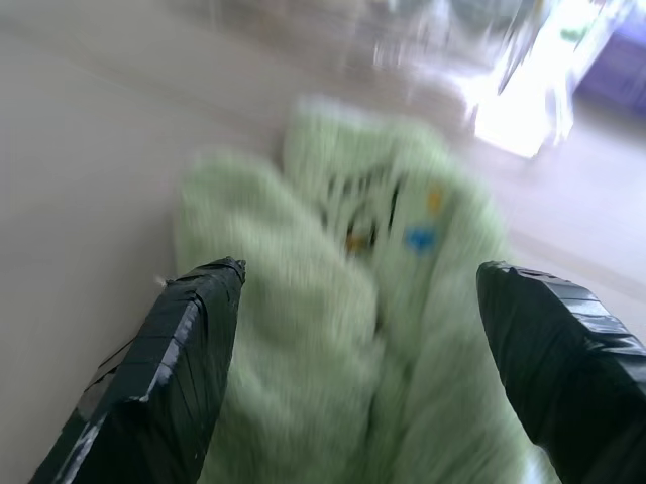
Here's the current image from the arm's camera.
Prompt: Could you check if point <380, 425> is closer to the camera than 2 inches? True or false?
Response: false

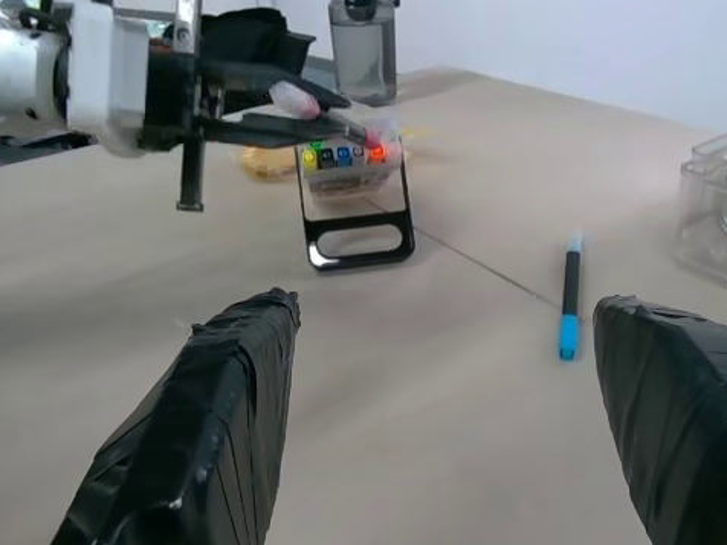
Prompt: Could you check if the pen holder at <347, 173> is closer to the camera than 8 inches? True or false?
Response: false

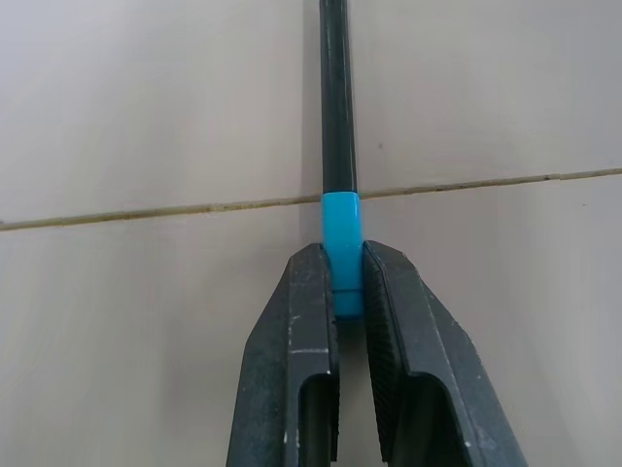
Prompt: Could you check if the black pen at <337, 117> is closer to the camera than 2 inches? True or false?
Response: false

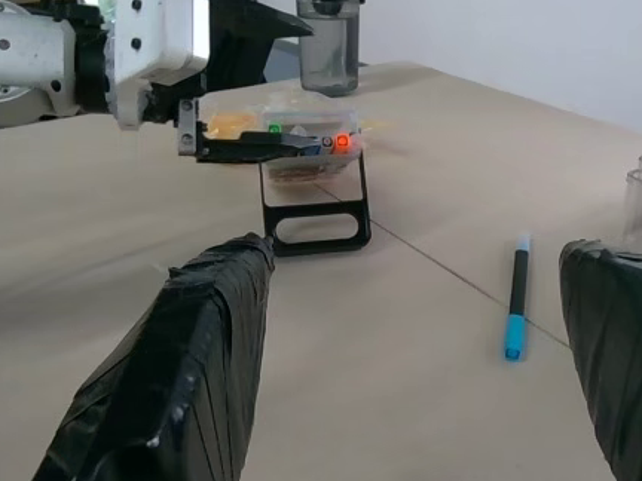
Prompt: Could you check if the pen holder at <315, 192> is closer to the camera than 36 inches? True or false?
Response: true

